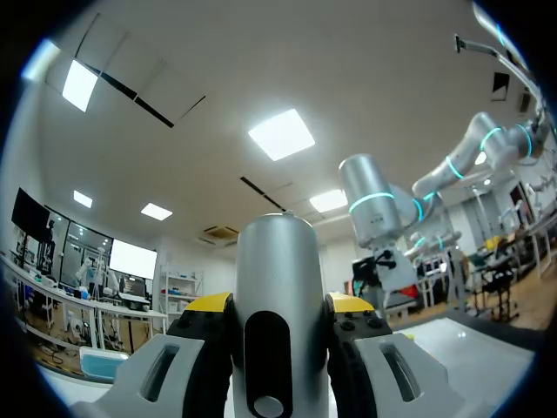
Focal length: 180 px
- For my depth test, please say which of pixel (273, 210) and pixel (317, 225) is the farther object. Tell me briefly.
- Between pixel (317, 225) and pixel (273, 210), the one that lies farther from the camera is pixel (317, 225).
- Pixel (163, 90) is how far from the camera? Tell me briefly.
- The z-distance from the camera to pixel (163, 90) is 1.20 m.
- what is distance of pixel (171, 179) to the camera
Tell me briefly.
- The z-distance from the camera to pixel (171, 179) is 2.45 m.
